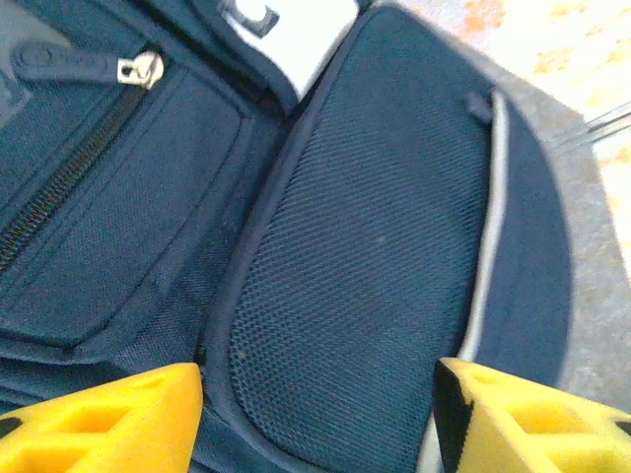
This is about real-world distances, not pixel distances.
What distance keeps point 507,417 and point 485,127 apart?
7.79 inches

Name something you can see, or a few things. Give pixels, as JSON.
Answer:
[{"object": "dark net pocket", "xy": [365, 246]}]

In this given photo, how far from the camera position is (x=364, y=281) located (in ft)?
0.497

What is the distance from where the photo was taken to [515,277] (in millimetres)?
193

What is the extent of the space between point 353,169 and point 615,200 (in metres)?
0.669

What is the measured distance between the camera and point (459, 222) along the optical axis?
188mm

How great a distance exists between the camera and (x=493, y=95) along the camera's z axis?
239 millimetres

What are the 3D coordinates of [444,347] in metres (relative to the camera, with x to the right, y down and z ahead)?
(0.057, 0.047, 0.165)

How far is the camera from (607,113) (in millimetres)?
636

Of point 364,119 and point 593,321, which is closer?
point 364,119

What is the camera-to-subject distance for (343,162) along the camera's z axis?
160 millimetres

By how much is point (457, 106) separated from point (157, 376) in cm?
20.6

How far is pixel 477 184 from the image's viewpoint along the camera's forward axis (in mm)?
203

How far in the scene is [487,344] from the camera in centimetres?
17.1

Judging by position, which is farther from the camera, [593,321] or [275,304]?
[593,321]

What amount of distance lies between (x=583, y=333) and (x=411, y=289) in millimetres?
401

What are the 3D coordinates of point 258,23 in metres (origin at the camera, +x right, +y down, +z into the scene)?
(-0.023, -0.095, 0.170)

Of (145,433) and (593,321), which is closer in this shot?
(145,433)
